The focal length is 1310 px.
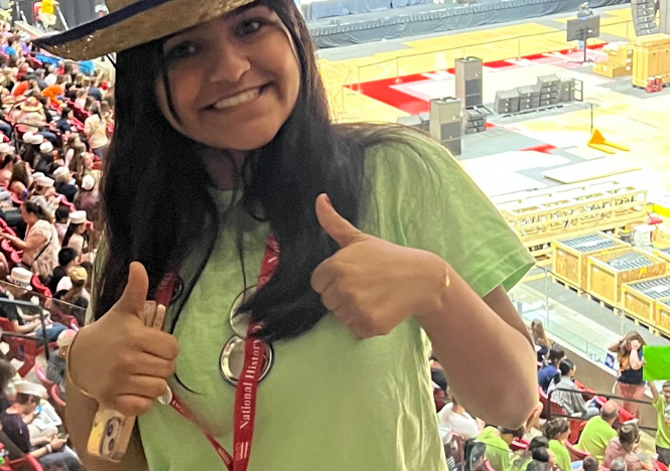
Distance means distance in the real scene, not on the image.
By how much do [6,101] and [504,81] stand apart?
10872mm

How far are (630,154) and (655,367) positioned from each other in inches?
374

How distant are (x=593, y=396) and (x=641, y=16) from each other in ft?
48.7

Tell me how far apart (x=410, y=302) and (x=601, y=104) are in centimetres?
1831

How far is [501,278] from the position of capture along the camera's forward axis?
4.16ft

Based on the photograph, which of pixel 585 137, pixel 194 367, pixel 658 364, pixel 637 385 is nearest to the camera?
pixel 194 367

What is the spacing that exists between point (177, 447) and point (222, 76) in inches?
14.5

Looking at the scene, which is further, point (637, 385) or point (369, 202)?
point (637, 385)

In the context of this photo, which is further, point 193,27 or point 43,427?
point 43,427

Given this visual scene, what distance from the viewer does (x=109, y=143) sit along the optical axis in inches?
55.4

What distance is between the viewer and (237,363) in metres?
1.23

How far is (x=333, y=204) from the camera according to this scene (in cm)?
127

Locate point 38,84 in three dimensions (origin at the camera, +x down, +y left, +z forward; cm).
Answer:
(-146, 285, 1263)

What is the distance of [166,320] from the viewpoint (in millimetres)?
1294

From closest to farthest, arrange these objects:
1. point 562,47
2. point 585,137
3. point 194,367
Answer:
point 194,367 < point 585,137 < point 562,47

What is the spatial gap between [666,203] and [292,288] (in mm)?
13944

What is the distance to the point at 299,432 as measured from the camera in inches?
47.8

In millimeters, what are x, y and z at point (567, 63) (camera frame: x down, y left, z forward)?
(-2758, -3740, 21391)

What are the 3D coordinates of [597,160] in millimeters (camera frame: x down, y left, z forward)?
(-919, -3231, 16310)

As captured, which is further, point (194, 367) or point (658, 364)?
point (658, 364)

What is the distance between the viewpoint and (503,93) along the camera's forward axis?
18.6m

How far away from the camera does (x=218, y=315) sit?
1273mm

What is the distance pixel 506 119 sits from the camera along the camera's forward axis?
18.5 metres
